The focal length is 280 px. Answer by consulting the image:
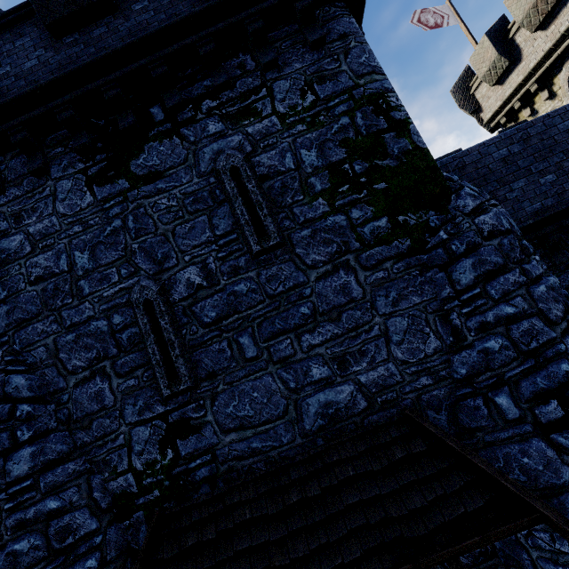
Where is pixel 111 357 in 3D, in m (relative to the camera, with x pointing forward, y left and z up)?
(5.06, 3.07, -1.30)

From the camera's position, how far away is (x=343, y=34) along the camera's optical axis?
553cm

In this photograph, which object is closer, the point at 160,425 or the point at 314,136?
the point at 160,425

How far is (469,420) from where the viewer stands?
14.1ft

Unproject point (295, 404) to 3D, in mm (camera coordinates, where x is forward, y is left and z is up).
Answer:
(4664, -182, -1975)

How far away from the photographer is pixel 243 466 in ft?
15.1

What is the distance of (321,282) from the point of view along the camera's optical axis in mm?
4902

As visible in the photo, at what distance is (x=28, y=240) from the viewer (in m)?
5.54

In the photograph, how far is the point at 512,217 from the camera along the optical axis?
748 cm

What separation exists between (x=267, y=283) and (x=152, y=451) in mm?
3411

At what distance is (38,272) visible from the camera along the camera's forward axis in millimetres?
5426

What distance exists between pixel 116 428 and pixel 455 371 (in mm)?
5681

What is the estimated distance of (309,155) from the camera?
525 cm

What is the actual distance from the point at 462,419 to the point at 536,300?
2.14 m

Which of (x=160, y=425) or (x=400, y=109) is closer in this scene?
(x=160, y=425)

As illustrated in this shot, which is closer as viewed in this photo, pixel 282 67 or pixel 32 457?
pixel 32 457

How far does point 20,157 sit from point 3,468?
573 centimetres

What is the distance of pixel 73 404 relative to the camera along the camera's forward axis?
197 inches

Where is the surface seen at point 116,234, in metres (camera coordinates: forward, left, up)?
(5.38, 3.17, 0.95)

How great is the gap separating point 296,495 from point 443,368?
294 cm

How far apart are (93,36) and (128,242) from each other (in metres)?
4.04
